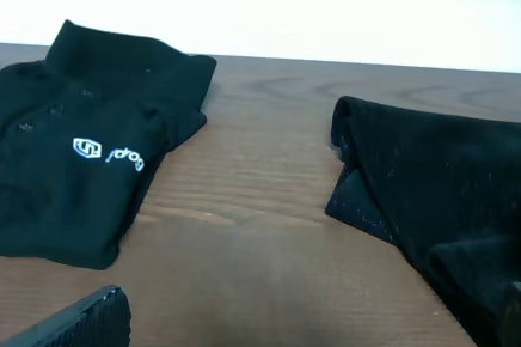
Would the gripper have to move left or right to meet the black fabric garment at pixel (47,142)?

Left

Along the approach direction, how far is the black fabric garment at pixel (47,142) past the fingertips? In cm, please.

Approximately 22.7 centimetres

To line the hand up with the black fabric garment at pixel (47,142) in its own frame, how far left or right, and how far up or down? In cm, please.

21.8 centimetres to the left, 5.2 centimetres down

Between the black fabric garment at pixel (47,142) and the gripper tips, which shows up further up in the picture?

The black fabric garment at pixel (47,142)

